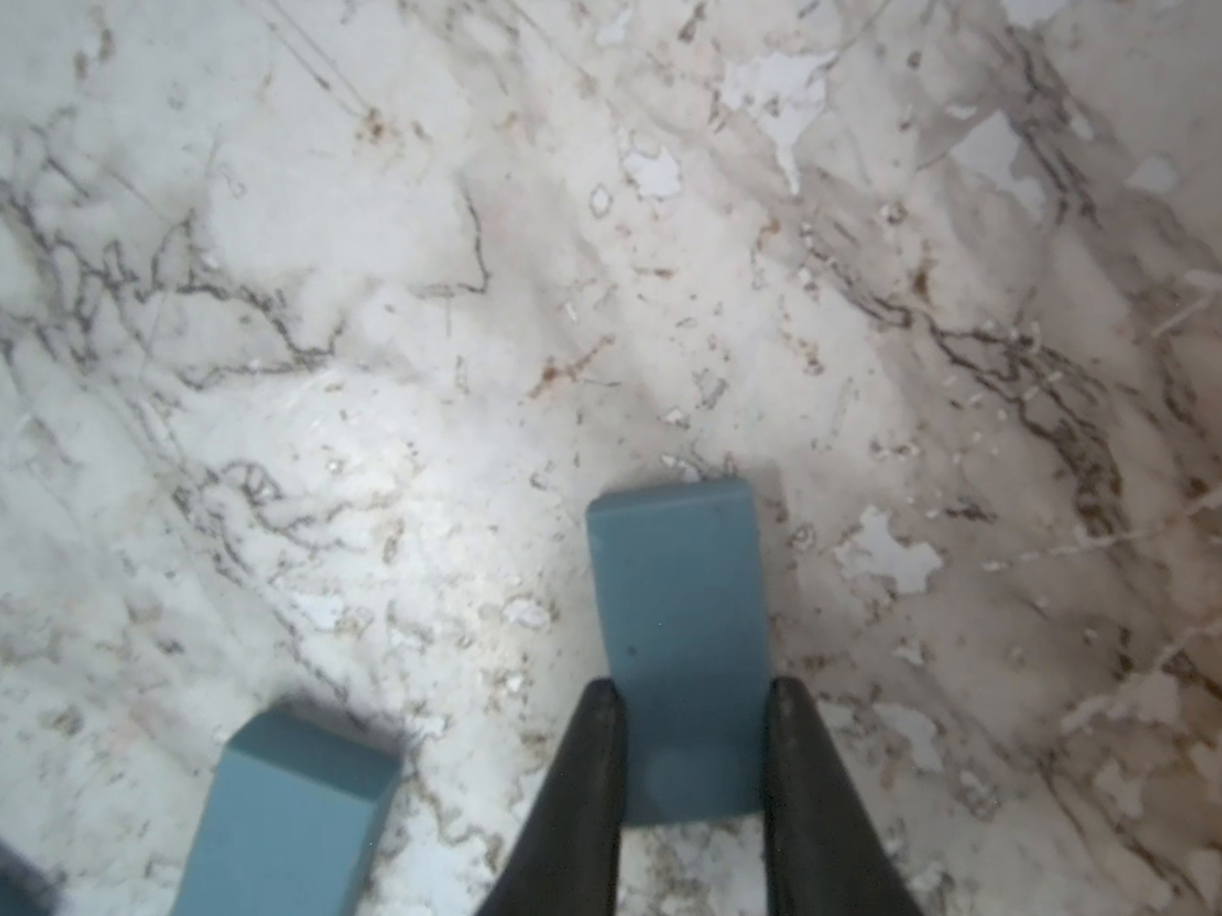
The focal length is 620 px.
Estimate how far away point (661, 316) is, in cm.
9.6
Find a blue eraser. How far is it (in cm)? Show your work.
Pixel: (683, 631)
Opposite edges: (609, 662), (768, 643)
Size in pixels = sqrt((768 - 609)**2 + (662 - 643)**2) = 160 px
Actual size ~ 2.4 cm
Distance from the camera = focal length * actual size / size in pixels = 620 * 2.4 / 160 = 9.3 cm
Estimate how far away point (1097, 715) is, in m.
0.10
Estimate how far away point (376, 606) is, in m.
0.10
